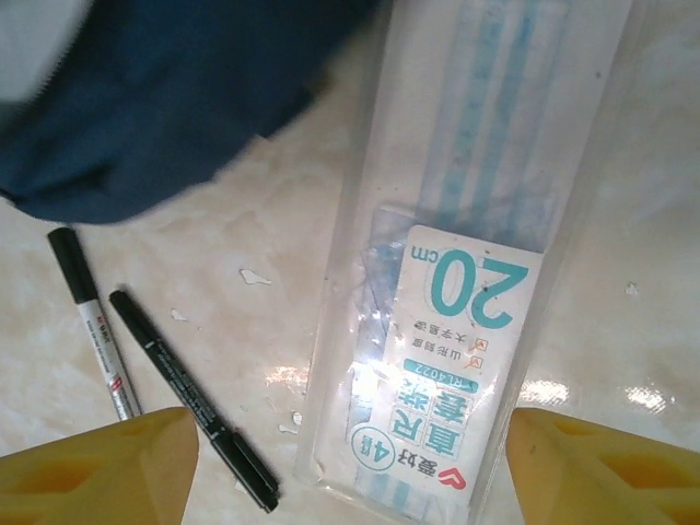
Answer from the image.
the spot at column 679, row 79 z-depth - 131 mm.
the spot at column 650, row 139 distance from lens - 136 mm.
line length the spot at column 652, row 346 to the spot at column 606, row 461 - 100 mm.
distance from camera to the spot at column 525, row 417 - 86 mm.
